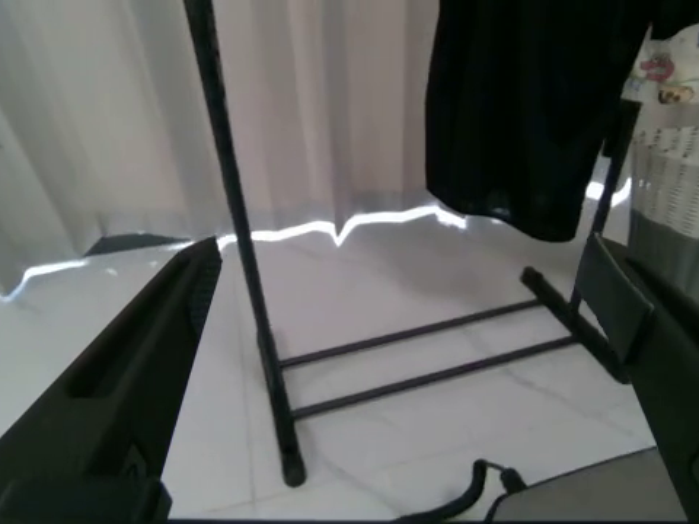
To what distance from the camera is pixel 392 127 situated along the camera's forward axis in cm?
151.8

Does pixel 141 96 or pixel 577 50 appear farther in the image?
pixel 141 96

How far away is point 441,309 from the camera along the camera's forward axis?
4.097 ft

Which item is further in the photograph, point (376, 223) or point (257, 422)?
point (376, 223)

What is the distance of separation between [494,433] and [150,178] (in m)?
1.190

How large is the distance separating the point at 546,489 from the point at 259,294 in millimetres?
525

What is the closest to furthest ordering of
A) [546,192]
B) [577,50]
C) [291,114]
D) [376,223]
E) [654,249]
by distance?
[577,50]
[546,192]
[654,249]
[291,114]
[376,223]

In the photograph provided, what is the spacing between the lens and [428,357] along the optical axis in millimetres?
1107

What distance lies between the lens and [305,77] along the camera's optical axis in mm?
1356

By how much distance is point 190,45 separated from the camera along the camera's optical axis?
1229 mm

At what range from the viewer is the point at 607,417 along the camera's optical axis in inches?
37.18

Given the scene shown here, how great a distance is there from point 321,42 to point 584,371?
1.076 m

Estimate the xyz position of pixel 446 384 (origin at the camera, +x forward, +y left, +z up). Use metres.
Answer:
(1.037, -0.215, -0.273)

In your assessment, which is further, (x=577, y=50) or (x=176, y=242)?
(x=176, y=242)

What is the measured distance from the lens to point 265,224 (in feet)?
5.256

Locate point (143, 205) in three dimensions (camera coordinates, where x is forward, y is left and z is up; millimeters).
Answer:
(1518, 653, 178)

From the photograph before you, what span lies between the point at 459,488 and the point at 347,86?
110.9cm

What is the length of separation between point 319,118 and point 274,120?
13.4 cm

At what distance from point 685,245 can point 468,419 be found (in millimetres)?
543

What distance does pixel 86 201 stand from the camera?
1.453 meters

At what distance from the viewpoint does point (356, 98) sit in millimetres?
1438

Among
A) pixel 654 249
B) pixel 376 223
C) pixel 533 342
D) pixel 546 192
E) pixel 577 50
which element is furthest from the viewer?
pixel 376 223

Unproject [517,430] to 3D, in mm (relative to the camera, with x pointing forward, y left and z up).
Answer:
(932, -337, -337)
